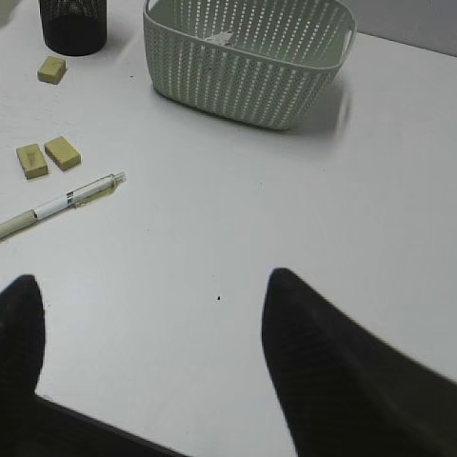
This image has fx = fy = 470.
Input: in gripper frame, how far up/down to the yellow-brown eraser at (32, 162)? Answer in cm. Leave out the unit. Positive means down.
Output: +6.7
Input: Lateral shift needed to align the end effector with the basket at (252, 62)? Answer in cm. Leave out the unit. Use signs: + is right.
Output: +9.7
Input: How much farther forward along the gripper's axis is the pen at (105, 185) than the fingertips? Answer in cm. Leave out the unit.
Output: 31.0
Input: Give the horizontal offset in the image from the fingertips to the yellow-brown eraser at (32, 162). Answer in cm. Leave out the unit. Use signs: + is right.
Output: -11.0
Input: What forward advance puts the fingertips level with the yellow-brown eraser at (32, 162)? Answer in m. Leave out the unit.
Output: 0.322
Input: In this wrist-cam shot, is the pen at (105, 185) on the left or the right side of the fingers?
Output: left
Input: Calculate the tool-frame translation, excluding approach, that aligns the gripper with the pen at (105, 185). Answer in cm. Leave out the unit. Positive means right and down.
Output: -4.3, +8.6
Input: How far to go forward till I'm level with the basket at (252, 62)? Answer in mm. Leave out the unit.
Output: 354
